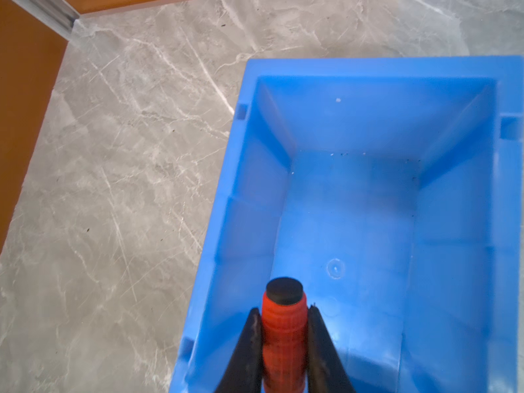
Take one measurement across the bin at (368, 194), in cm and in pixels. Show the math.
Real span: about 15.5 cm
Edges: (208, 226), (519, 226)
Apparent span = 519 - 208 = 311 px
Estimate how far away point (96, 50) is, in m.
0.377
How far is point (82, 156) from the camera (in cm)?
33.5
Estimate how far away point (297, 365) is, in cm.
6.6
